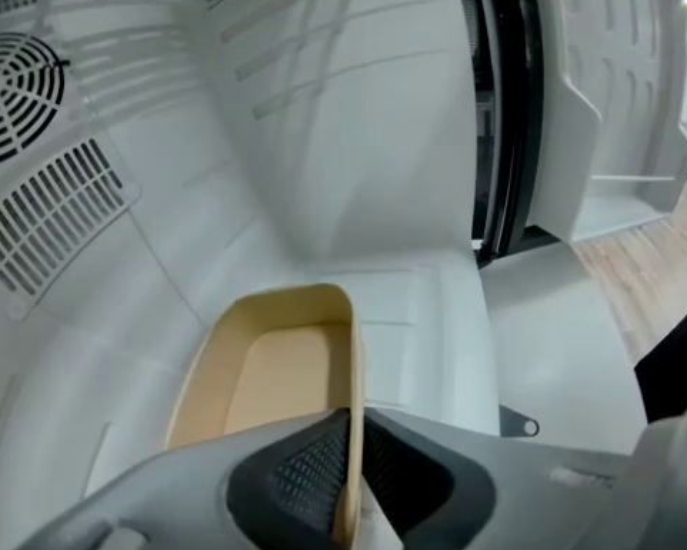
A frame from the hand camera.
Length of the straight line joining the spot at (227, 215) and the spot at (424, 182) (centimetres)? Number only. 18.3
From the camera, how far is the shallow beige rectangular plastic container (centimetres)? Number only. 14.2
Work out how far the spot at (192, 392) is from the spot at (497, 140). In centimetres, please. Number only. 31.4
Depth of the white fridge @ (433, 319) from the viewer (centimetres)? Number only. 16.1
